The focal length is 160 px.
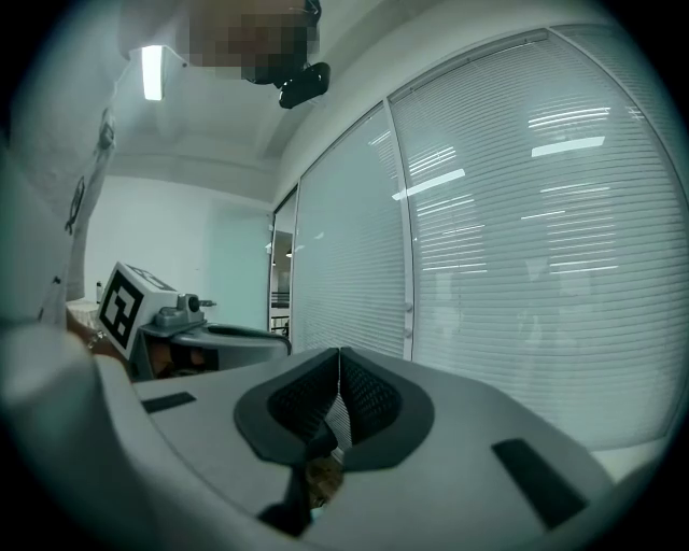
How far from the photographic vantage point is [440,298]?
0.498 meters

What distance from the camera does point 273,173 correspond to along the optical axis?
229.2 cm

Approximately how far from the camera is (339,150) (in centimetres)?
103.0

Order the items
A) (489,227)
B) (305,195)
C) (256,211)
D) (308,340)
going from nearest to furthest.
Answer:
1. (489,227)
2. (308,340)
3. (305,195)
4. (256,211)

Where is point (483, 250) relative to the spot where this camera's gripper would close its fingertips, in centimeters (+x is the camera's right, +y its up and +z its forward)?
(42.6, 11.9, 29.9)

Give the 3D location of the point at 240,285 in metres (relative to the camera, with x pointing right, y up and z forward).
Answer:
(-1.360, -0.181, 1.881)

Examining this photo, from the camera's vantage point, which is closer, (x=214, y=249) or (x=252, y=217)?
(x=214, y=249)

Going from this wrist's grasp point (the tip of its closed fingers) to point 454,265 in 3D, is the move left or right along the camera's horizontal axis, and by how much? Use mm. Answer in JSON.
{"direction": "right", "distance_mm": 361}

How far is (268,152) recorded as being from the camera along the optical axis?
7.270ft

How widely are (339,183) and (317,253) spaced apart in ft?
1.628

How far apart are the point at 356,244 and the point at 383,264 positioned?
0.670 feet

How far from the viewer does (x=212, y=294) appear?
1.652 metres

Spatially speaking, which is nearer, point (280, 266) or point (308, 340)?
point (308, 340)

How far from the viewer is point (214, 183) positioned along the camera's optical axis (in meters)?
1.734

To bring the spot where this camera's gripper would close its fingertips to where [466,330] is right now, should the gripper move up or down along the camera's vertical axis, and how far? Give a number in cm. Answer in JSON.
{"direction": "down", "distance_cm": 13.2}

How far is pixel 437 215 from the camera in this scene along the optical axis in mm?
523

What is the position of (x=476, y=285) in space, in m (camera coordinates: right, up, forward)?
(0.397, -0.043, 0.417)

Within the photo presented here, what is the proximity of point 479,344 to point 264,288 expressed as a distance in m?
2.265

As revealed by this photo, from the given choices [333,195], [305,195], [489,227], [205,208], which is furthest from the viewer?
[205,208]

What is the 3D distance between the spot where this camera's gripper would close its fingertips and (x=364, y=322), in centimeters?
66.9

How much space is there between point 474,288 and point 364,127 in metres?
1.107

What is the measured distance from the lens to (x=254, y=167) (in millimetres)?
2102

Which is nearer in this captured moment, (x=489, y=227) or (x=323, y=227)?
(x=489, y=227)

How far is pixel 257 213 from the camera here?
2.085 metres

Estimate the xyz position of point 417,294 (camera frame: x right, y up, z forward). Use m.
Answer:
(0.259, -0.082, 0.561)

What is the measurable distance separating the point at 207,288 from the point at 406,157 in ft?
7.585

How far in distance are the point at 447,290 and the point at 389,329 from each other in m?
0.281
